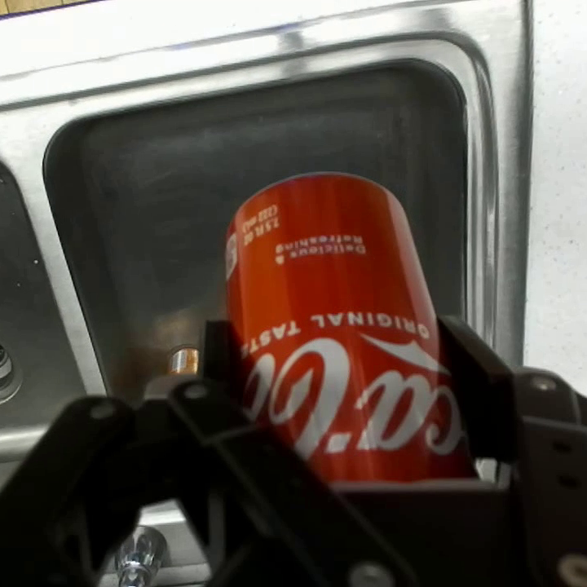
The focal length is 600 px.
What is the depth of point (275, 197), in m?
0.167
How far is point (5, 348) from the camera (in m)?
0.735
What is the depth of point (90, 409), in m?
0.115
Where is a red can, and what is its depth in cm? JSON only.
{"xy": [345, 381], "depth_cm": 12.8}
